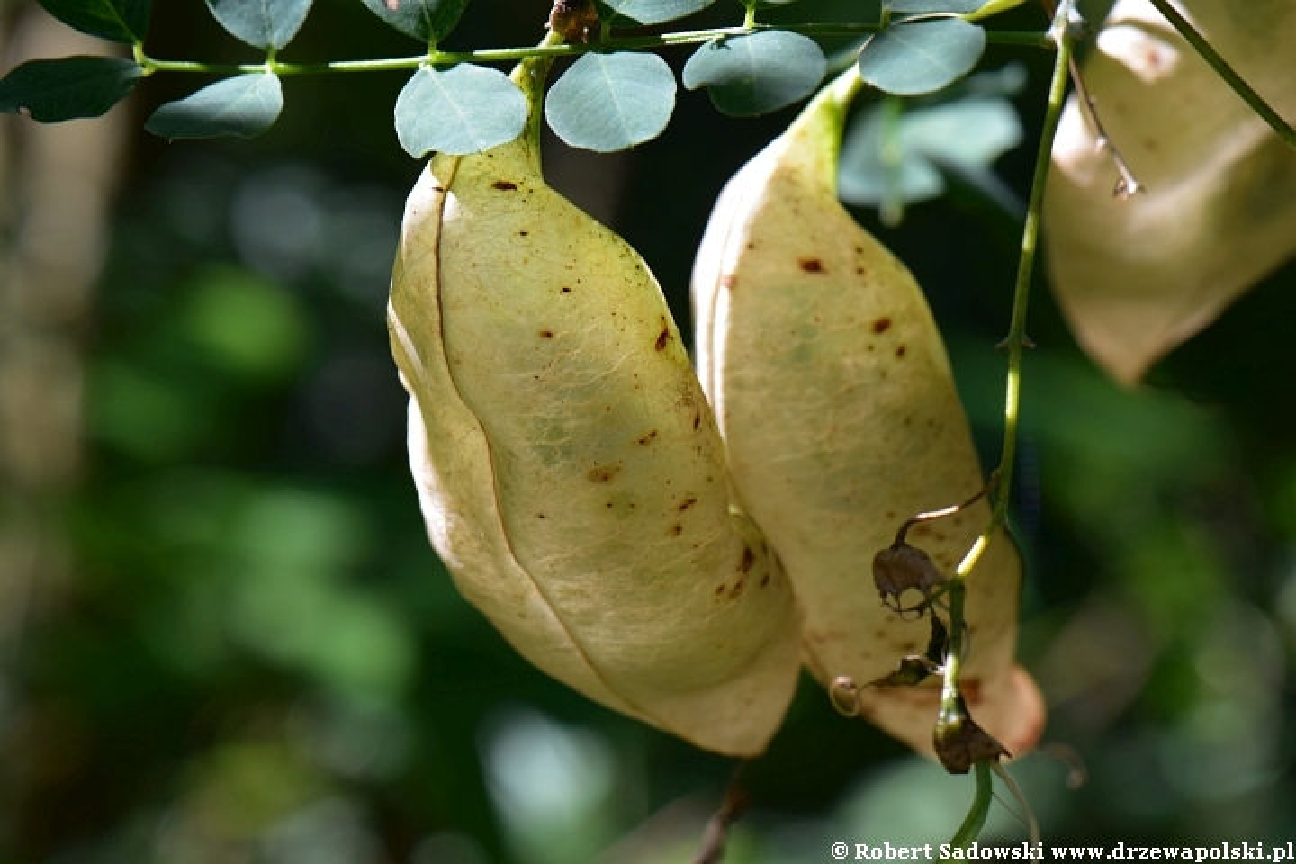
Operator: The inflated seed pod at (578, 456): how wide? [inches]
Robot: 1.1
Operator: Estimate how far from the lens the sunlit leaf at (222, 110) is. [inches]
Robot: 8.1
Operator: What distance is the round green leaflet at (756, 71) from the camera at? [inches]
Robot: 7.8
